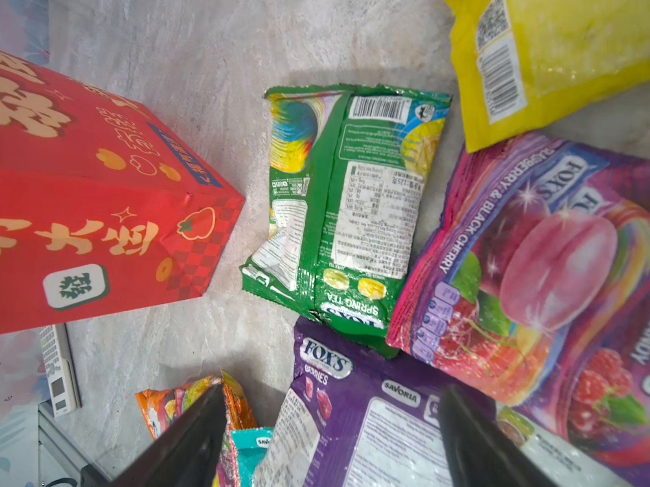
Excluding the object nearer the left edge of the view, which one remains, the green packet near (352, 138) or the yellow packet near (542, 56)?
the yellow packet
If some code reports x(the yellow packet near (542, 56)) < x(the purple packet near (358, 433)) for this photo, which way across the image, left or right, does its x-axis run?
left
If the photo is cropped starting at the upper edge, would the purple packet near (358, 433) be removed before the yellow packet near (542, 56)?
no
